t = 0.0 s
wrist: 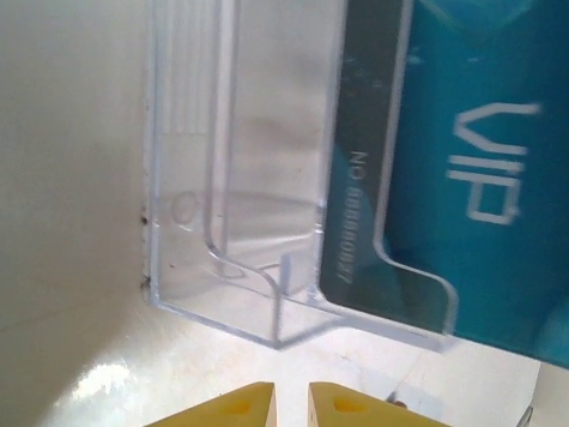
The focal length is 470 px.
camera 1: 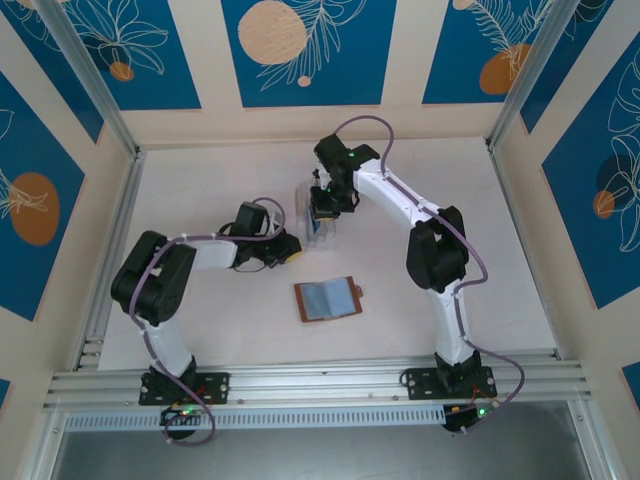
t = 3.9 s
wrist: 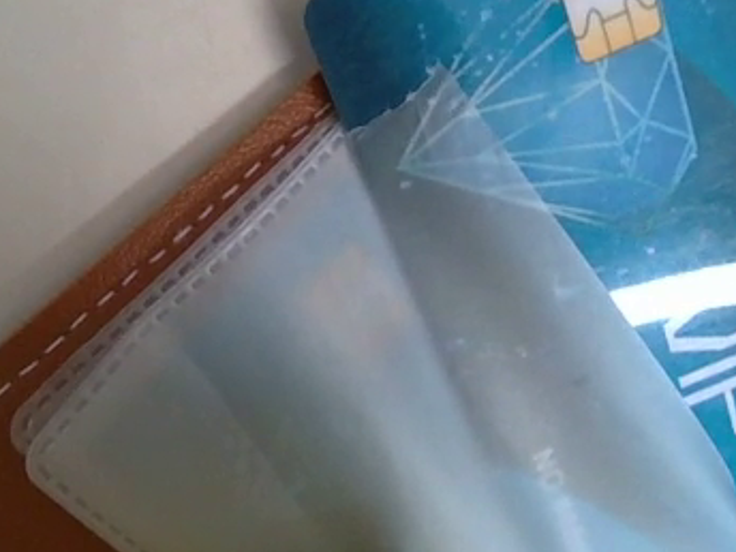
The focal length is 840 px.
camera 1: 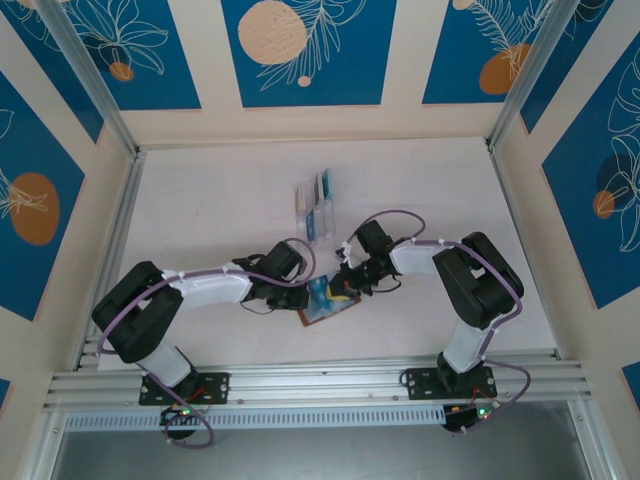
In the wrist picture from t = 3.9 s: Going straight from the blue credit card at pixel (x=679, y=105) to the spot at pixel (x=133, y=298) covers 6 cm.
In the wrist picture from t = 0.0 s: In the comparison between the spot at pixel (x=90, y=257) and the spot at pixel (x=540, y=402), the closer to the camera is the spot at pixel (x=90, y=257).
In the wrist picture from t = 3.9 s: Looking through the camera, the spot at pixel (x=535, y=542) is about 10 cm away.
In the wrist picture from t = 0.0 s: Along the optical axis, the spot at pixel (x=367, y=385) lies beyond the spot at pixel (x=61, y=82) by 12 cm.
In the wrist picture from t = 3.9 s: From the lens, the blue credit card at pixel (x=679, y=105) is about 8 cm away.
